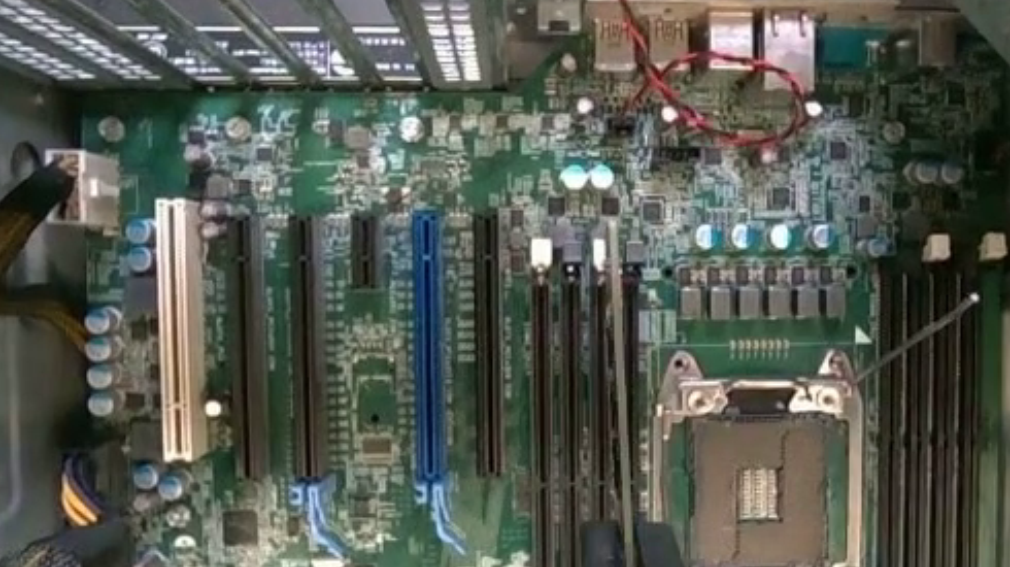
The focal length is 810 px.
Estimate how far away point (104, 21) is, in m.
0.206
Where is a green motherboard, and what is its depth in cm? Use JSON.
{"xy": [751, 254], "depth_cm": 28.9}
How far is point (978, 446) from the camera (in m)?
0.299
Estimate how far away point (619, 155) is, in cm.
28.5
